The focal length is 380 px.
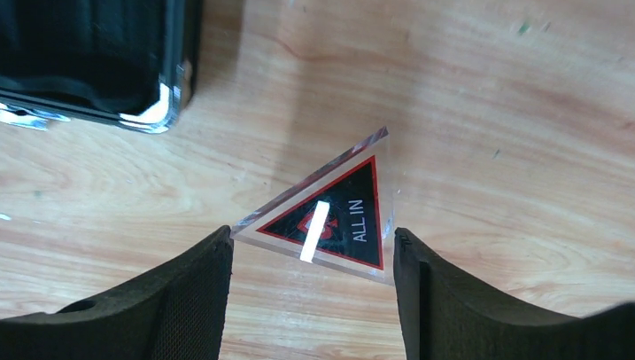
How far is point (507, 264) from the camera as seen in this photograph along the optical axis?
20.6 cm

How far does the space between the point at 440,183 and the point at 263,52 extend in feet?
0.328

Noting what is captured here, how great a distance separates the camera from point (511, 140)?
170 millimetres

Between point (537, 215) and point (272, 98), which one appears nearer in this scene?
point (272, 98)

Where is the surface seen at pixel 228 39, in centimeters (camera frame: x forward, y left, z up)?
(15.1, 3.5, 5.5)

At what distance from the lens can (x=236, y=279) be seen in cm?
21.2

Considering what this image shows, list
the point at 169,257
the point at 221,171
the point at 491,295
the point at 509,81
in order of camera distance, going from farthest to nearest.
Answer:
the point at 169,257 → the point at 221,171 → the point at 509,81 → the point at 491,295

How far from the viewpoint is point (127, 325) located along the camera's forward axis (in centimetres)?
6.9

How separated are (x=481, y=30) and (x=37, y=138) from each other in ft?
0.636

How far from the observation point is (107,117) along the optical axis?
0.130 metres

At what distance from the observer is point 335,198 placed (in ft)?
0.440

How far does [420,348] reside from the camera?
0.102 metres

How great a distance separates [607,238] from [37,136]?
0.285m

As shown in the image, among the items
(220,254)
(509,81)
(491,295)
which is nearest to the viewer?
(491,295)

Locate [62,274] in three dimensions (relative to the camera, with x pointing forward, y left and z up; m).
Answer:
(0.210, 0.139, -0.051)

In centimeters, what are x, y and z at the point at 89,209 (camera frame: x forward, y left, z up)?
(19.0, 11.1, -1.5)

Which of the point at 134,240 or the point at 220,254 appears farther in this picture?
the point at 134,240

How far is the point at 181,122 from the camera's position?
16.8cm

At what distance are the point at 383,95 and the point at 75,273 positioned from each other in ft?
0.618

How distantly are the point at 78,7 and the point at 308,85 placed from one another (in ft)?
0.274

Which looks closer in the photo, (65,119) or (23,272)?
(65,119)

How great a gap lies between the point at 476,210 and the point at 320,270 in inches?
3.45

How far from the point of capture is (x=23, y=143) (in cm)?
17.3
